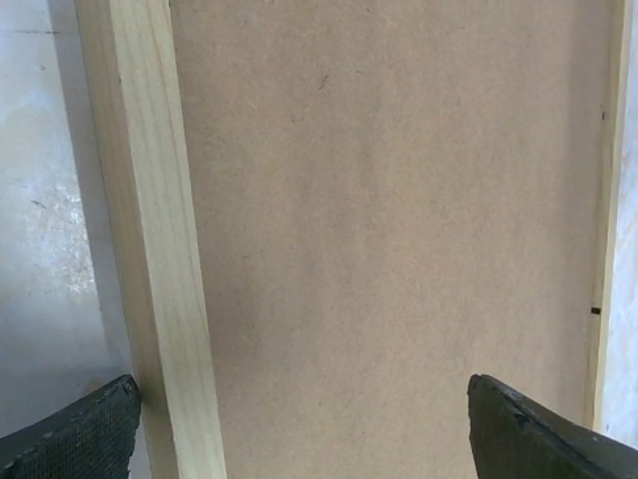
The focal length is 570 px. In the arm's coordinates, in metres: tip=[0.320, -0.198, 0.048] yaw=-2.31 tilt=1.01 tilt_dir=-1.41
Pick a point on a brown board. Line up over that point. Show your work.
Brown board: pixel (396, 118)
Going straight down, the gripper lands at: (230, 371)
Offset right in the image: about 0.076 m
Offset up in the image: about 0.083 m
Image right, in the arm's axes = (cos(yaw), sin(yaw)) = (cos(-2.31), sin(-2.31)) = (-0.674, -0.739)
Image up, in the arm's axes = (-sin(yaw), cos(yaw)) = (0.739, -0.674)
Move = offset right * image right + offset up * image up = 0.076 * (-0.674, -0.739) + 0.083 * (0.739, -0.674) = (0.010, -0.112) m
New position = tip + move = (0.320, -0.198) + (0.010, -0.112) = (0.330, -0.310) m
Distance to move = sqrt(0.010^2 + (-0.112)^2) = 0.112 m
Lined up to begin with (within 0.02 m)? 0.112 >= 0.02, so no
